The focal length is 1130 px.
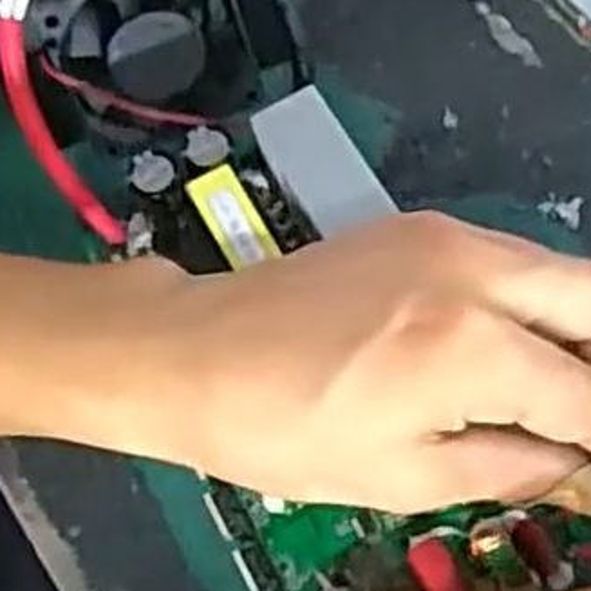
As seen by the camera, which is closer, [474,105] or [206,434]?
[206,434]

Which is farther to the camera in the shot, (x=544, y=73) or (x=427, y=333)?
(x=544, y=73)

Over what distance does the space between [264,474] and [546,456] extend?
0.244 feet

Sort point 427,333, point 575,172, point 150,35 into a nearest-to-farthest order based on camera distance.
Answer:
point 427,333
point 150,35
point 575,172

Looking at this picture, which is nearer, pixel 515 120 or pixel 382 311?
pixel 382 311

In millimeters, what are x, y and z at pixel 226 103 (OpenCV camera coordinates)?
(-23, -65, 383)

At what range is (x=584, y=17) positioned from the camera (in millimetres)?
431

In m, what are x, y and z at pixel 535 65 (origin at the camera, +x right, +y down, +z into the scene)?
(0.092, -0.087, 0.423)

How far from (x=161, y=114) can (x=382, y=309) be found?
0.138 m

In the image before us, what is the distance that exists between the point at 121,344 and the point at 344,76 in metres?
0.185

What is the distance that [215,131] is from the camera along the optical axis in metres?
0.378

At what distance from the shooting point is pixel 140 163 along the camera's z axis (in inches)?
14.88

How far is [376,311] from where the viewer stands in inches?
10.61

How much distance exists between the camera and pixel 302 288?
28.7cm

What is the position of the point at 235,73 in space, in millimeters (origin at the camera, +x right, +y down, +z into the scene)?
(-20, -75, 378)

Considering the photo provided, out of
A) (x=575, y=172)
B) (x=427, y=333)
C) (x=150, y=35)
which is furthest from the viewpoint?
(x=575, y=172)

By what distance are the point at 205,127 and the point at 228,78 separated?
0.060 feet

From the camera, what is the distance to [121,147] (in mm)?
382

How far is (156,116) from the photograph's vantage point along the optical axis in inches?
14.72

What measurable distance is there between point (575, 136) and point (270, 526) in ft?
0.581

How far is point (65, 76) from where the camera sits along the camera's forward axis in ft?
1.171

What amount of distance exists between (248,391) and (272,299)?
1.02 inches

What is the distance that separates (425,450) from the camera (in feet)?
0.915
